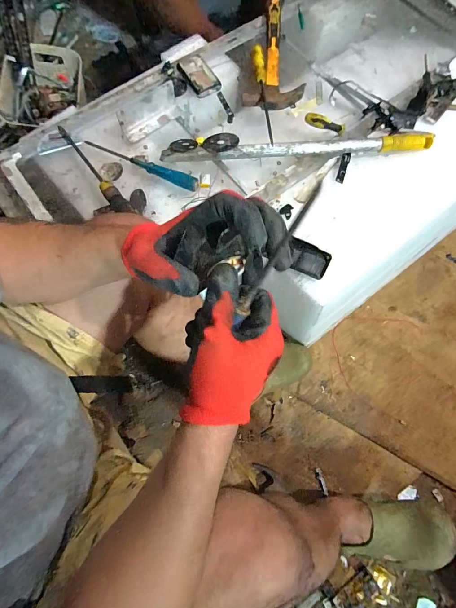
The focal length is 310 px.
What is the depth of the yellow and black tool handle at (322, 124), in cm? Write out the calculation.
Edge pixels: (304, 116), (344, 129)
Real size: about 8.7 cm
Apparent size = sqrt((344 - 304)^2 + (129 - 116)^2) = 42 px
Distance = focal length * real size / apparent size = 310 * 8.7 / 42 = 64.2 cm
